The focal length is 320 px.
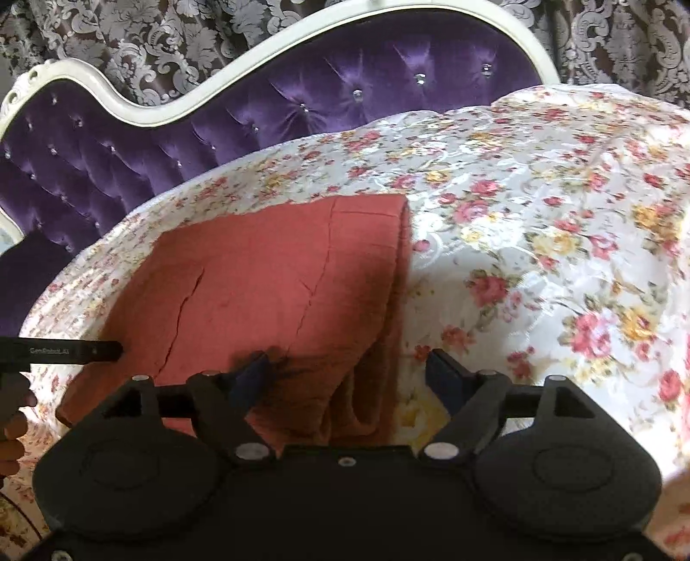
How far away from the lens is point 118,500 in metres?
0.03

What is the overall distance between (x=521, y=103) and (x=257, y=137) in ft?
1.36

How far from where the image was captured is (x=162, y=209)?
19.35 inches

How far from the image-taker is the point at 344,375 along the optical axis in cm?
13.2

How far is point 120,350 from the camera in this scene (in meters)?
0.21

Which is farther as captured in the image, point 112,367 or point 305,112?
point 305,112

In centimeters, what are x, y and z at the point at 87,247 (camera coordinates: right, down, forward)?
(-64.4, -8.9, 59.6)

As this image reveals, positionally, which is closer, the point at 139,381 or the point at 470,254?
the point at 139,381

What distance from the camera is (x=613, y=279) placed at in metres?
0.14

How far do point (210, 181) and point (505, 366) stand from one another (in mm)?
503

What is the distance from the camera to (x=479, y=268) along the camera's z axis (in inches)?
6.97

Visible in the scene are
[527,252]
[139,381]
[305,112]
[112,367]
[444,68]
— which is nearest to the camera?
[139,381]

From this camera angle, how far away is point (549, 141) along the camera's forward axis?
0.822 feet

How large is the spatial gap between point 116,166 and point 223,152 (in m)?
0.28

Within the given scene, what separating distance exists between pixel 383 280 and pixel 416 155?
0.20m

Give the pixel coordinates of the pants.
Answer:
[268, 284]

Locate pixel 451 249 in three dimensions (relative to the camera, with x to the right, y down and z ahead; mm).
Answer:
(65, -22, 196)

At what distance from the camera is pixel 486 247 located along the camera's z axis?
0.19 meters
